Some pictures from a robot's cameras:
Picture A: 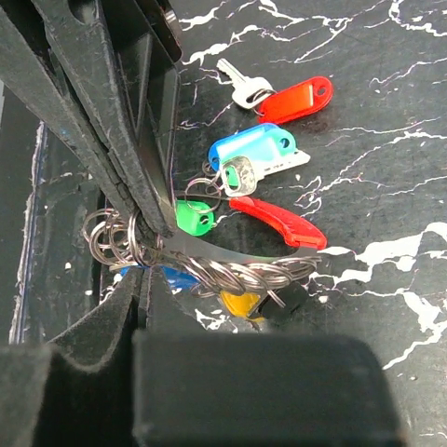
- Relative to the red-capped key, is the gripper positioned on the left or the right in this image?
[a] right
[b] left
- b
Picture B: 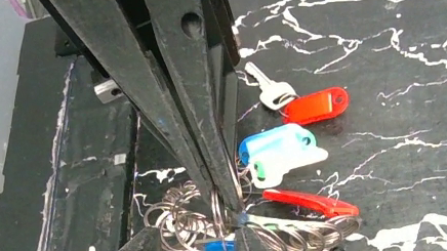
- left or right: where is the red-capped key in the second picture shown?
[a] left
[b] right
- b
